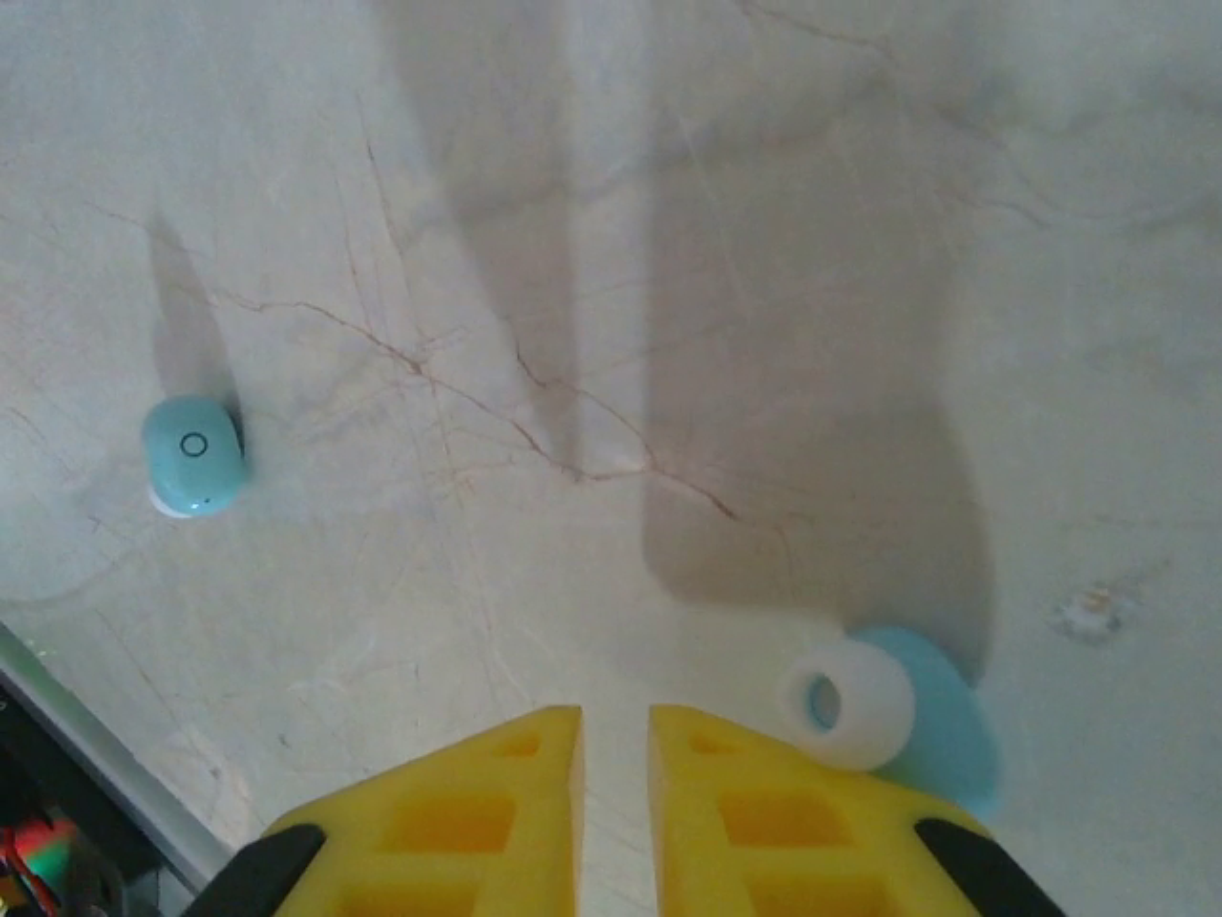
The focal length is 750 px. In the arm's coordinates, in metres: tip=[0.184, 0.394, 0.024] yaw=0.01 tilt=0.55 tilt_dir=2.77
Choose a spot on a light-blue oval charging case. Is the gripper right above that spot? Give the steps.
Light-blue oval charging case: pixel (193, 449)
Going straight down, the gripper lands at: (657, 697)
Error right in the image ≈ -0.084 m
Error up in the image ≈ 0.028 m
Image right, in the arm's axes = (cos(yaw), sin(yaw)) = (cos(0.01), sin(0.01)) = (1.000, 0.010)
Image up, in the arm's axes = (-sin(yaw), cos(yaw)) = (-0.010, 1.000)
Move = error right × image right + error up × image up = -0.084 × (1.000, 0.010) + 0.028 × (-0.010, 1.000) = (-0.084, 0.027) m
Target = tip + move = (0.184, 0.394) + (-0.084, 0.027) = (0.100, 0.421) m
Distance to move = √((-0.084)² + 0.027²) = 0.088 m
Lined up (within 0.02 m)? 0.088 ≥ 0.02, so no
